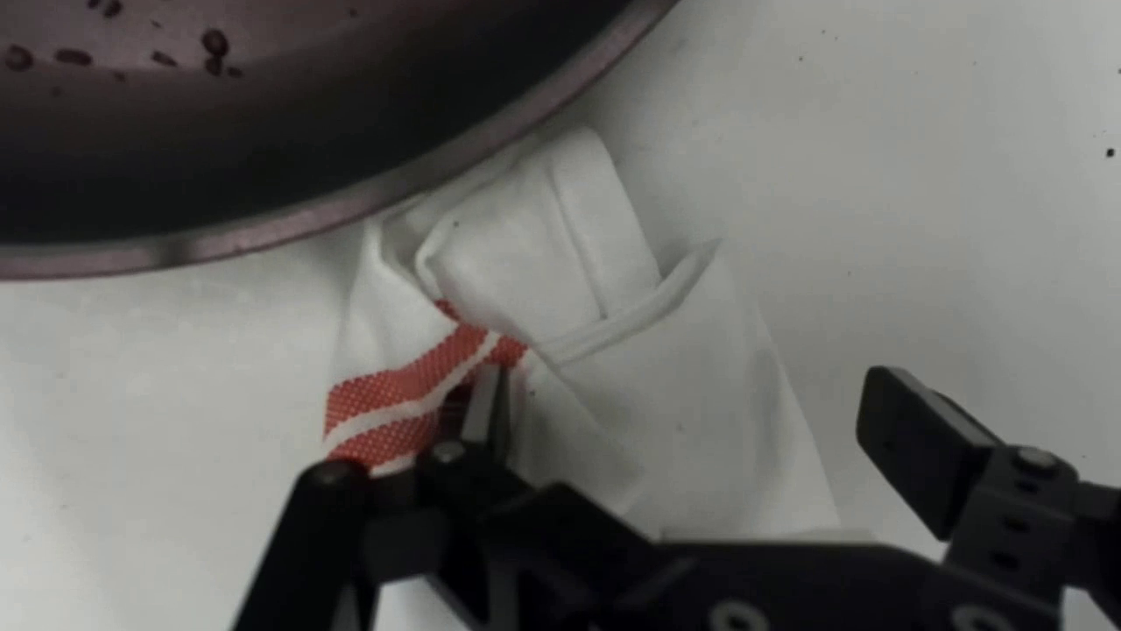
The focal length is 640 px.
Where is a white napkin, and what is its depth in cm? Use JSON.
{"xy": [508, 261], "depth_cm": 16.9}
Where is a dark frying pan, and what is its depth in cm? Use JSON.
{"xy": [220, 124], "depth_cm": 15.4}
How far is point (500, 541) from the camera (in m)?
0.095
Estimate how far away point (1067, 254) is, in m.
0.221
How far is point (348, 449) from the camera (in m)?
0.147
